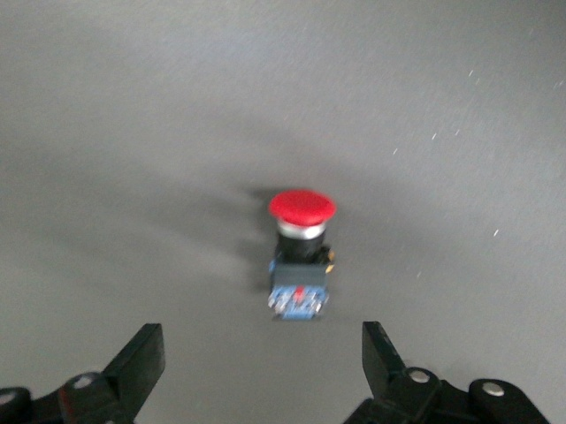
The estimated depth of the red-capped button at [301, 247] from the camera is 208 millimetres.
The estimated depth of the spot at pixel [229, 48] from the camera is 190 millimetres.
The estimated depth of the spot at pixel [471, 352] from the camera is 264 millimetres.
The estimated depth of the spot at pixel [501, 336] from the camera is 260 millimetres.
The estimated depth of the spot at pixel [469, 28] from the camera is 189 millimetres.
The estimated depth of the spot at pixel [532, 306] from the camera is 252 millimetres.
